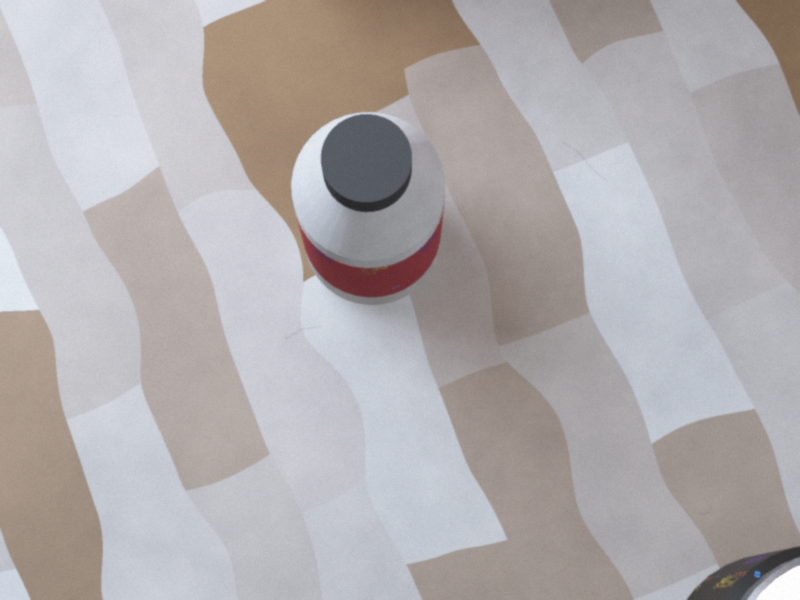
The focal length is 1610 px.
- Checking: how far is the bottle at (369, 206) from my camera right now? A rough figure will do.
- Its depth is about 528 millimeters.
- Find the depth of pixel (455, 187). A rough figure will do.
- I'd say 639 millimeters.
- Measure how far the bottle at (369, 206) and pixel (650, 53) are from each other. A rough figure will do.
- Close to 178 millimeters.
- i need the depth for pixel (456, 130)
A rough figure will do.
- 644 millimeters or so.
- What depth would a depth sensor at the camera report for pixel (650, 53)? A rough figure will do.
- About 650 millimeters from the camera.
